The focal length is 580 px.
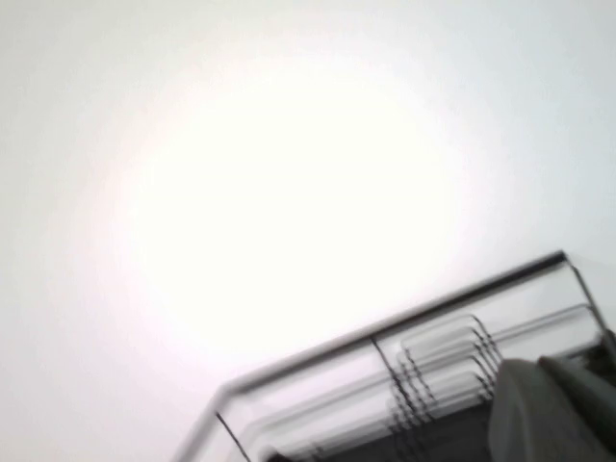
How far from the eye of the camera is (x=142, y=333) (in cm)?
69.5

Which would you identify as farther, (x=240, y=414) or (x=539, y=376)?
(x=240, y=414)

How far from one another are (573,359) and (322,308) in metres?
0.27

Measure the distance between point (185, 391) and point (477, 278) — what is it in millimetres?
367

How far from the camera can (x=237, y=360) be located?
2.250ft

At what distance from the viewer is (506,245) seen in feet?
2.00

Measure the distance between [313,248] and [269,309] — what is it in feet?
0.29

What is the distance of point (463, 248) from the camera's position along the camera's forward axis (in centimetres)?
61.6

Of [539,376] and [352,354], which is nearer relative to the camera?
[539,376]

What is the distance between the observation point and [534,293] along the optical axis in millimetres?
618

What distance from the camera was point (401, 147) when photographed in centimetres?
59.9

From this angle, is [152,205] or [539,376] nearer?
[539,376]

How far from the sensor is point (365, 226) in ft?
2.05

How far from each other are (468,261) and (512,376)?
1.737 feet

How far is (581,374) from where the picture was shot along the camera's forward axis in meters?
0.10

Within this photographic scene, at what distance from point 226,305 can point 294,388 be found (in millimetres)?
131

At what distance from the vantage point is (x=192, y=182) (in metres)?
0.64

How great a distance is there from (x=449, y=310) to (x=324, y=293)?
5.40 inches

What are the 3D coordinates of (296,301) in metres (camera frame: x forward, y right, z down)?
(0.657, -0.011, 0.066)

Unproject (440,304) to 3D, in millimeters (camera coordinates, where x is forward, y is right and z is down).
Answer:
(629, 144, 66)

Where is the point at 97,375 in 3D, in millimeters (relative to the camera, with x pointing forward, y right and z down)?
(718, -255, 162)
